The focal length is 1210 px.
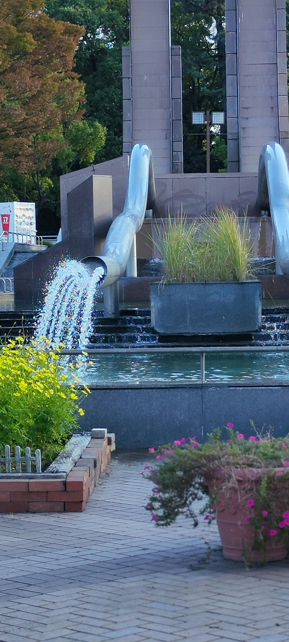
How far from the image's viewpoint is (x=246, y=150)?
1182 inches

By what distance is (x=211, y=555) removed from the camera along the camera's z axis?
645 cm

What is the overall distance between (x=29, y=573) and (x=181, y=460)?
3.13 ft

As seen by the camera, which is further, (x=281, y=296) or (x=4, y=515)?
(x=281, y=296)

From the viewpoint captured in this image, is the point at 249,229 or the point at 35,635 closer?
the point at 35,635

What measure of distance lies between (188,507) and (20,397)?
2.09 meters

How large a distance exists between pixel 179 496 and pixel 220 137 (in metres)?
45.0

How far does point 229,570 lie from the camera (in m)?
6.10

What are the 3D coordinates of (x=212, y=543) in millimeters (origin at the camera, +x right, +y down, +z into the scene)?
(386, 1256, 6780)

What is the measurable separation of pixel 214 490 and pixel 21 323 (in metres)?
12.2

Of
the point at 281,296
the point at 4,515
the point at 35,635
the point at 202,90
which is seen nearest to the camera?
the point at 35,635

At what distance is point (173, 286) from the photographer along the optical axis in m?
15.3

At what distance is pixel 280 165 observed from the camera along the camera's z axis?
2226cm

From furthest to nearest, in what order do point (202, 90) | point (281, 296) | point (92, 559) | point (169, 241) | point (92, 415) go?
point (202, 90) > point (281, 296) > point (169, 241) > point (92, 415) > point (92, 559)

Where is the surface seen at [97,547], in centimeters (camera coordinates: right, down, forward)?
(-26, 125, 667)

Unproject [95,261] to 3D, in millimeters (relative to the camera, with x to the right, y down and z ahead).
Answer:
(-704, -856, 17511)

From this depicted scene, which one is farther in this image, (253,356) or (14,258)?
(14,258)

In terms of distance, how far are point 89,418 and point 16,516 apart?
2.64m

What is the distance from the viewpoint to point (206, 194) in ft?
91.5

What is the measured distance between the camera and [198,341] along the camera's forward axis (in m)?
15.4

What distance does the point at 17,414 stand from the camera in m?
8.10

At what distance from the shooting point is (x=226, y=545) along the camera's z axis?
20.8ft

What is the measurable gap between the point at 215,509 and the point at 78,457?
2.47m
